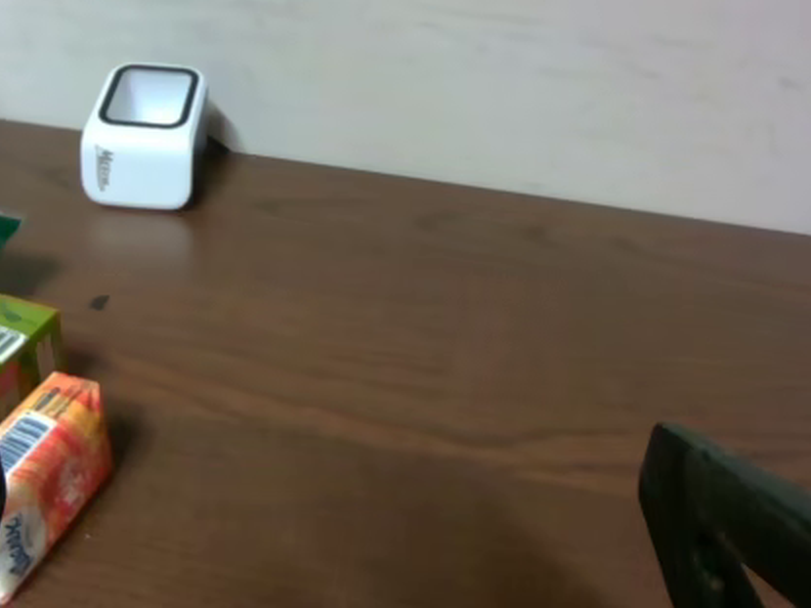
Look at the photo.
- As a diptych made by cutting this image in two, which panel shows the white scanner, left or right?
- Left.
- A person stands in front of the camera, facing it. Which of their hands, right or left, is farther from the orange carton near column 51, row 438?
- Left.
